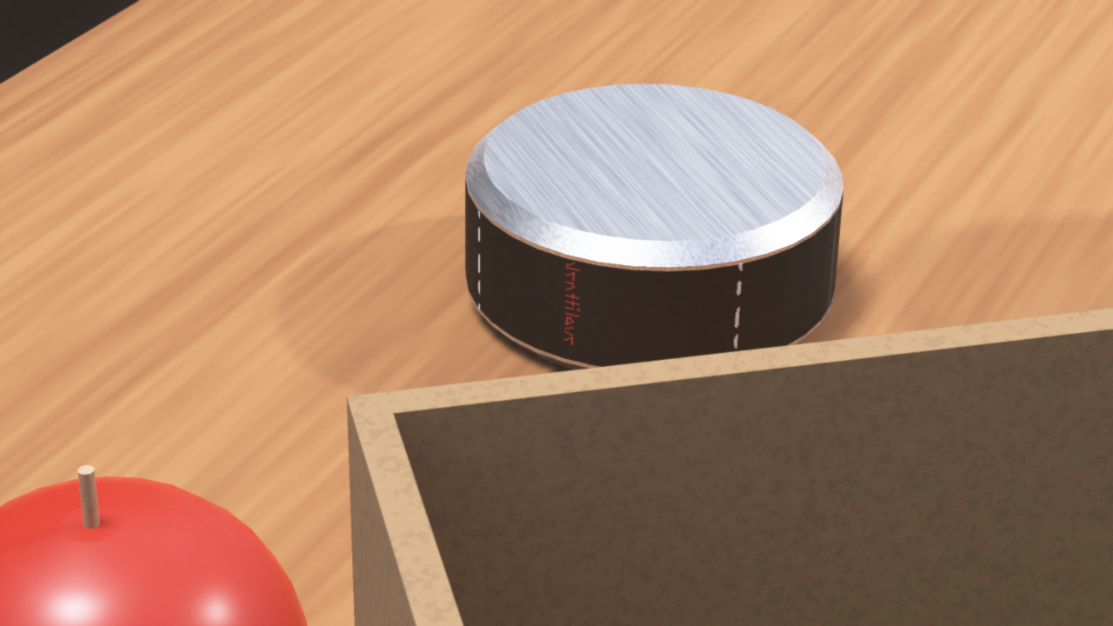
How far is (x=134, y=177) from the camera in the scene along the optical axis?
0.601 m

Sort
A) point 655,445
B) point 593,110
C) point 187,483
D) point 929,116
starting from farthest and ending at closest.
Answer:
point 929,116 > point 593,110 > point 187,483 > point 655,445

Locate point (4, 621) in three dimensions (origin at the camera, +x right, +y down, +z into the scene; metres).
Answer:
(-0.083, 0.046, 0.359)

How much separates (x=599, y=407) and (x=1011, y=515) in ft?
0.209

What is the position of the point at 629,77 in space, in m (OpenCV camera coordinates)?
(0.020, -0.064, 0.656)

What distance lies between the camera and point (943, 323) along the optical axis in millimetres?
546

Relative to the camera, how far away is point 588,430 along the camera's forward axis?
0.301 metres

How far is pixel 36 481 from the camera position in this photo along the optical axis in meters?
0.487

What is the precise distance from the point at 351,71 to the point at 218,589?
1.010 feet

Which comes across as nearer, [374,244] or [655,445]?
[655,445]

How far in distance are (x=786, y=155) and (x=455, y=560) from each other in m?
0.252

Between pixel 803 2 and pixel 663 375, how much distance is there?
41.8 centimetres

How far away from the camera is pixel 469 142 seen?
2.038 ft

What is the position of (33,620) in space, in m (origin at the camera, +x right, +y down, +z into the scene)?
(-0.078, 0.046, 0.358)

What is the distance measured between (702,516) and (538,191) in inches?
8.63

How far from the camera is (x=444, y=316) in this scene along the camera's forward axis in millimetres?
546

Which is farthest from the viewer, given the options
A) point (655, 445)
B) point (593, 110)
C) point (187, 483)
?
point (593, 110)

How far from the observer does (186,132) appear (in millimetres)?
623

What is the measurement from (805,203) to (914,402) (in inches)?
8.38

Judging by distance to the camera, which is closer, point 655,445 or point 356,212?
point 655,445

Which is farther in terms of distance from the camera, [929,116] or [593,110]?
[929,116]

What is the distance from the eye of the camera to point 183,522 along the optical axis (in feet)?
1.232

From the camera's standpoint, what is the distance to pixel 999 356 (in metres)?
0.310
